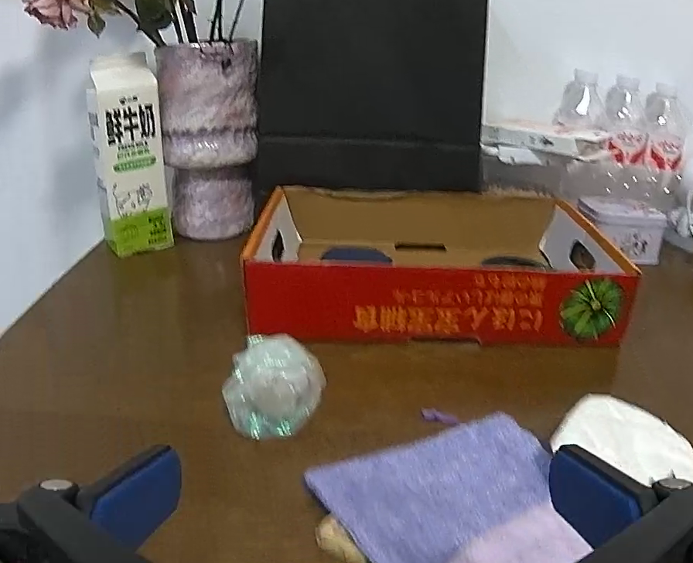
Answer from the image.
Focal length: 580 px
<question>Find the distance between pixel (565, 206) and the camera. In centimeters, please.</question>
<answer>62.0</answer>
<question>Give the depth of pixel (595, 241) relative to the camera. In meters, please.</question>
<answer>0.531</answer>
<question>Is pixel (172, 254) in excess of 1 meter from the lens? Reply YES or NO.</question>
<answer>NO</answer>
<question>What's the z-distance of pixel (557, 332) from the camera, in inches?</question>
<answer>18.2</answer>
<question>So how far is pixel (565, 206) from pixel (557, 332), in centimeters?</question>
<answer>21.5</answer>
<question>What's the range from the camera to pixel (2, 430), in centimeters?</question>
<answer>35.3</answer>
